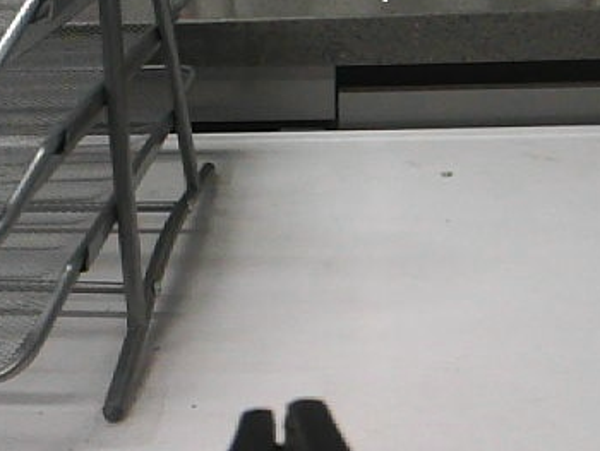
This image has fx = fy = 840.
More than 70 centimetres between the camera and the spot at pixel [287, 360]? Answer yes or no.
No.

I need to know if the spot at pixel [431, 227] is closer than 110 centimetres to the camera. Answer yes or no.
Yes.

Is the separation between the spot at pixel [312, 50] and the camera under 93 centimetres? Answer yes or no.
Yes.

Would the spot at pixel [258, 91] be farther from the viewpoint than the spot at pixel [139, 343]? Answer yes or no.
Yes.

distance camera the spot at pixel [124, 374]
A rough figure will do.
Approx. 40 centimetres.

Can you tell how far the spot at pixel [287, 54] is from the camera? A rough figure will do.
Approx. 66 centimetres.

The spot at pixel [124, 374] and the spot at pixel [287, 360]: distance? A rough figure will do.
Approx. 8 centimetres.

